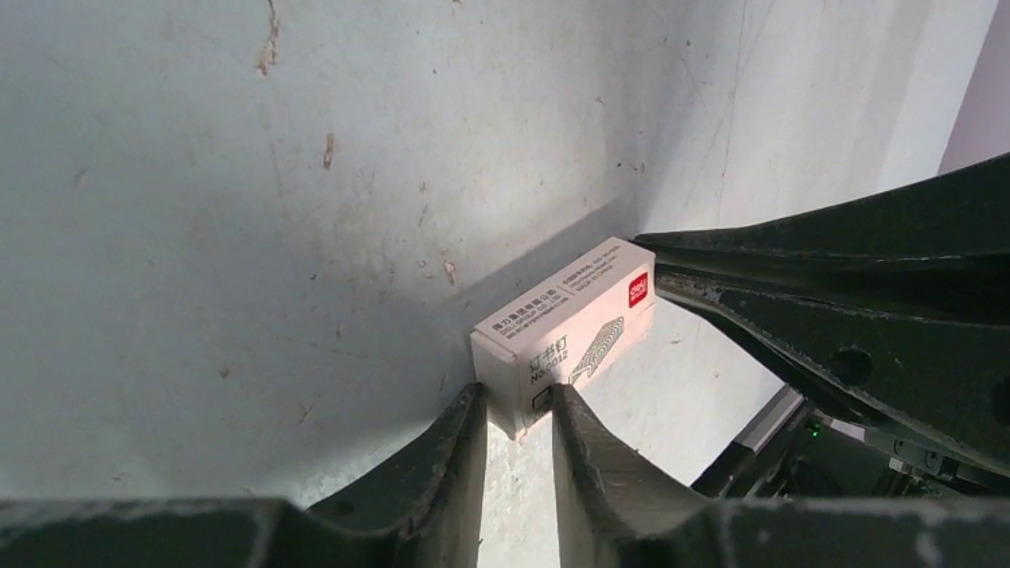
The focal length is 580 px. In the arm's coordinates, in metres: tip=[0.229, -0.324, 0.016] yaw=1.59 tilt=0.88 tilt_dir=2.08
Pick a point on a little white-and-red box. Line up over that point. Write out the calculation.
Little white-and-red box: at (550, 342)
Spot straight below the gripper: (516, 393)
Offset right in the image ≈ 0.005 m
Offset up in the image ≈ 0.015 m
Image right, in the arm's axes = (cos(yaw), sin(yaw)) = (cos(1.59), sin(1.59)) = (-0.019, 1.000)
Image up, in the arm's axes = (-sin(yaw), cos(yaw)) = (-1.000, -0.019)
Move = offset right × image right + offset up × image up = 0.005 × (-0.019, 1.000) + 0.015 × (-1.000, -0.019) = (-0.015, 0.005) m
Goal = tip + move = (0.229, -0.324) + (-0.015, 0.005) = (0.214, -0.319) m
Distance to move = √((-0.015)² + 0.005²) = 0.016 m
Lined up before moving (within 0.02 m)? 0.016 < 0.02, so yes
